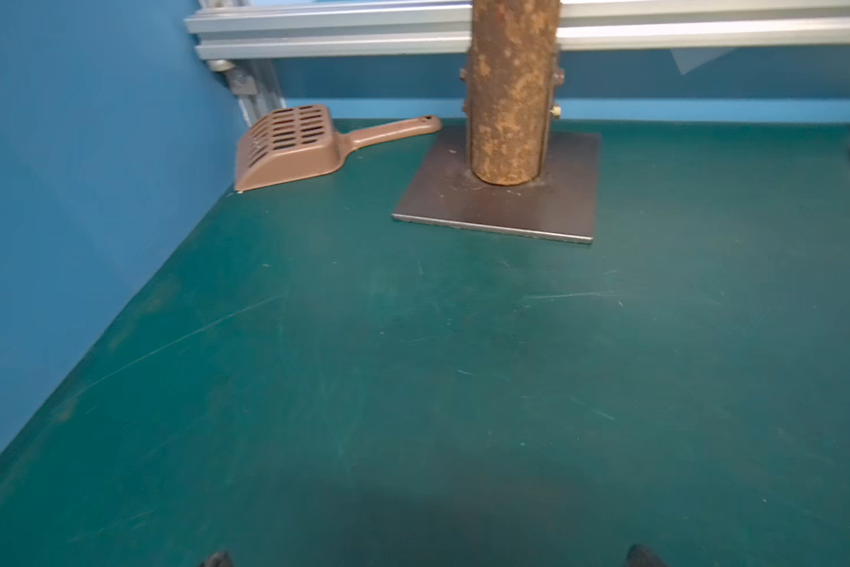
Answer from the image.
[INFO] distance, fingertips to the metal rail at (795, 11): 40.7 cm
